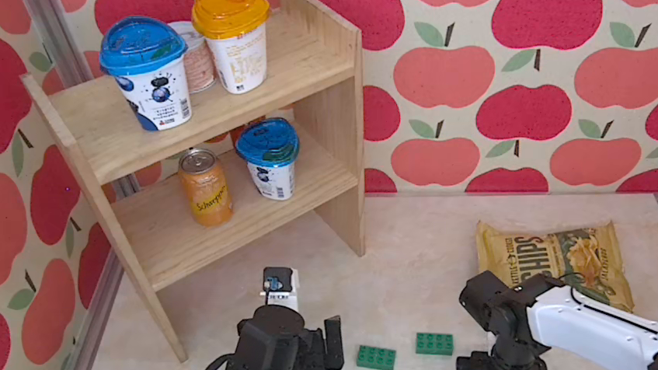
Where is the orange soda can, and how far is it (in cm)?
(204, 183), 81.8 cm
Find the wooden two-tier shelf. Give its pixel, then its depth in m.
(315, 89), 0.792 m
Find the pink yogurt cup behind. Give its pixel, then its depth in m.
(204, 79), 0.760 m
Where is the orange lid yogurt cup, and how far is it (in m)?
(241, 64), 0.722 m
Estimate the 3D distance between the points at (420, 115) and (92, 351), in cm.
75.4
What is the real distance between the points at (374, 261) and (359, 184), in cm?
20.7
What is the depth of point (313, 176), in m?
0.969
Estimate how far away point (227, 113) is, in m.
0.736
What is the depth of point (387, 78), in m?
1.065
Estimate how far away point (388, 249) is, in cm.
115.4
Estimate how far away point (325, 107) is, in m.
0.929
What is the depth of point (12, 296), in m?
0.864
